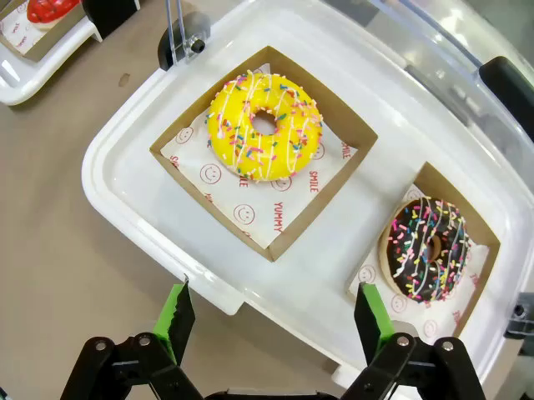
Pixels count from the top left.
In real life, the bigger of the brown cardboard box near column 349, row 127 and the yellow donut near column 260, row 157 is the brown cardboard box.
The side of the image the sprinkled dark donut near column 425, row 242 must move toward to reach the yellow donut near column 260, row 157 is the left.
the way the brown cardboard box near column 349, row 127 has to move sideways to be horizontally centred in the shot: left.
The vertical direction in the picture that takes the sprinkled dark donut near column 425, row 242 to the yellow donut near column 260, row 157 is up.
The vertical direction in the picture that takes the brown cardboard box near column 349, row 127 to the sprinkled dark donut near column 425, row 242 is down.
